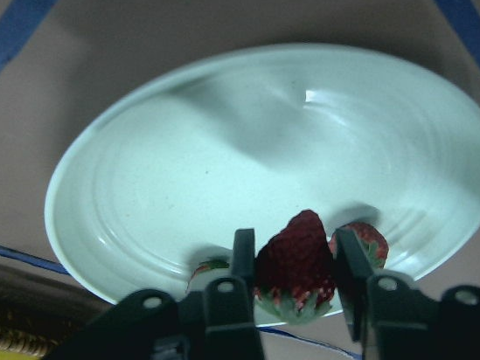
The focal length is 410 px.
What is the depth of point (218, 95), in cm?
14.1
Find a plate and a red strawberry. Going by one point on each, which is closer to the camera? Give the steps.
Plate: pixel (247, 137), depth ~ 16.5 cm
Red strawberry: pixel (294, 283), depth ~ 13.1 cm
Compare the depths: 13.1 < 16.5
Closer to the camera: red strawberry
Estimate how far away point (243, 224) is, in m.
0.210
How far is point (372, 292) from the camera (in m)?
0.105
